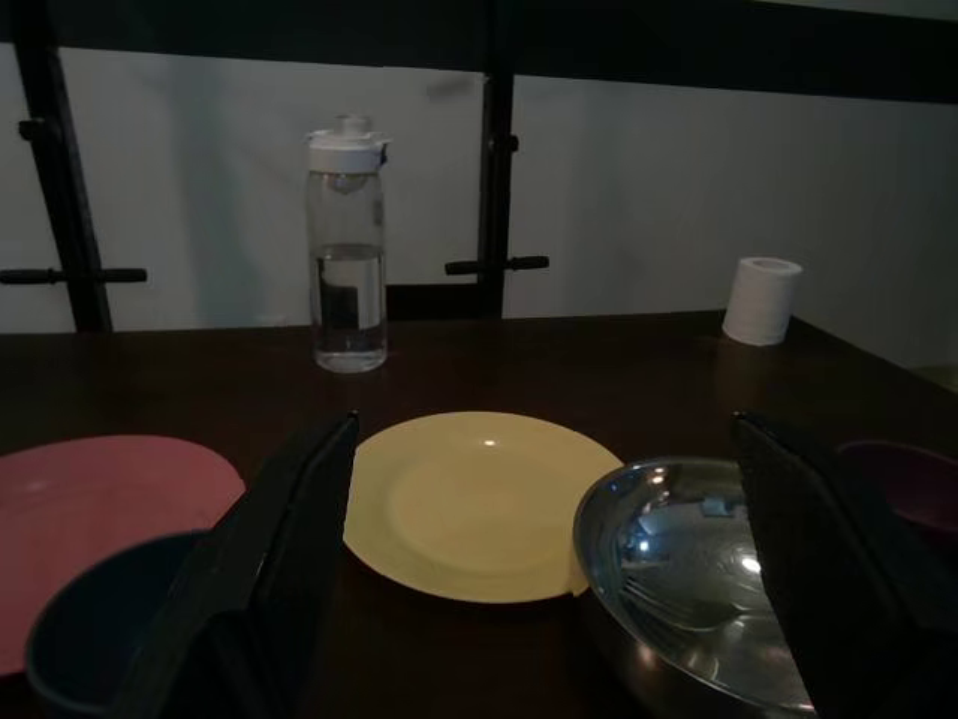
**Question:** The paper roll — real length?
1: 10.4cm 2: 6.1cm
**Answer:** 1

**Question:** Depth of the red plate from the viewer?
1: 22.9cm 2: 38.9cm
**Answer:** 2

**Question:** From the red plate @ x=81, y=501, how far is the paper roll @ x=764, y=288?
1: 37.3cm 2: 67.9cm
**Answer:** 2

